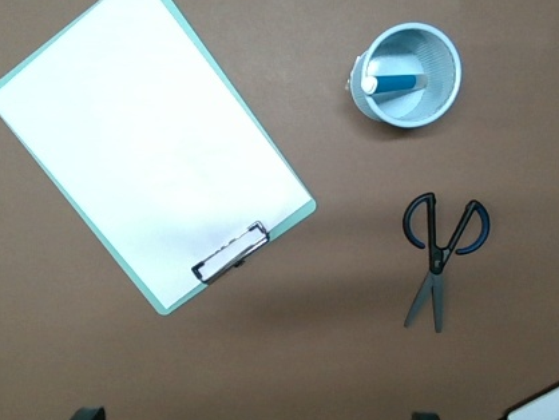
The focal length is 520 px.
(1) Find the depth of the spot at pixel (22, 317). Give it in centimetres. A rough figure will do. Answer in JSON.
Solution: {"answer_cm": 60}
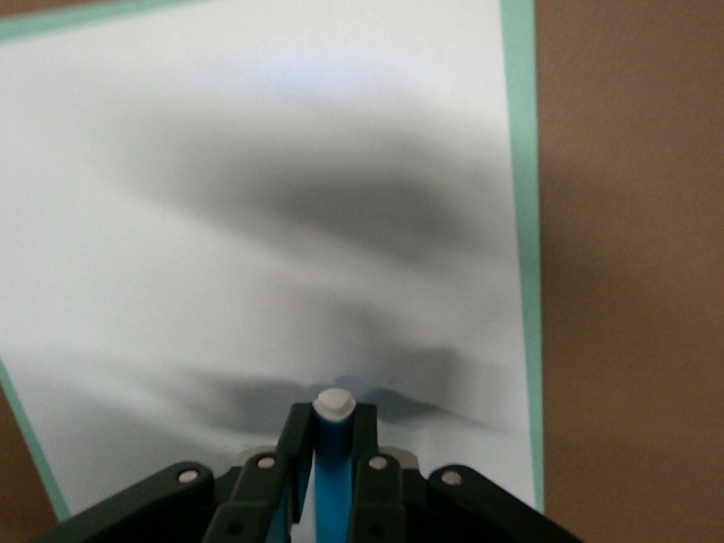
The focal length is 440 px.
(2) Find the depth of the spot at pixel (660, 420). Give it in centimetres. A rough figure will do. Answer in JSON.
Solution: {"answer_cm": 18}
